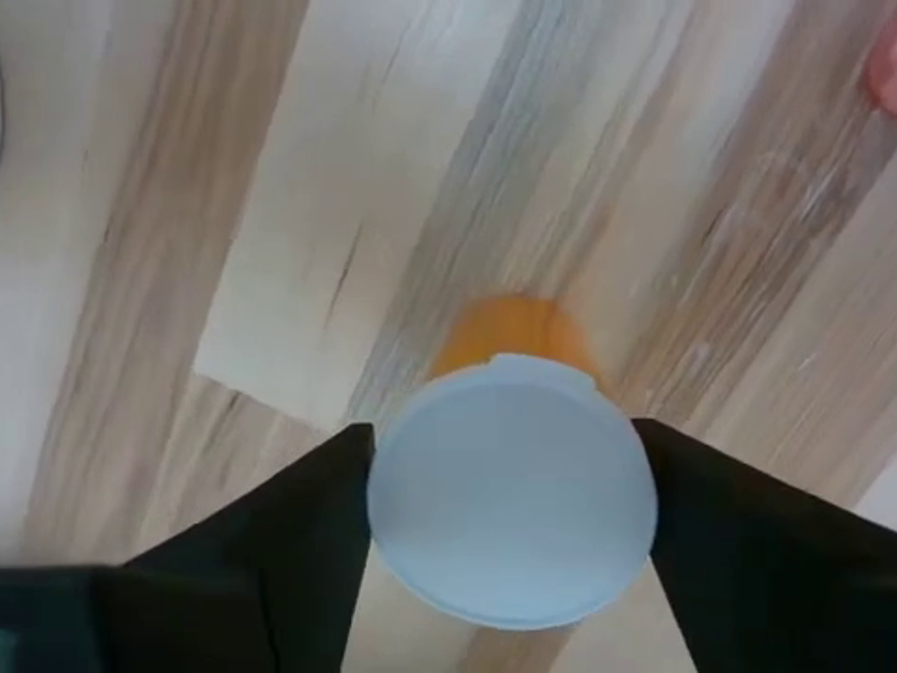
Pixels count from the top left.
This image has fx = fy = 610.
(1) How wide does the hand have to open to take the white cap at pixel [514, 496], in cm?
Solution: 4 cm
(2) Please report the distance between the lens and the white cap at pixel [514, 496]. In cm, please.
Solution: 9 cm
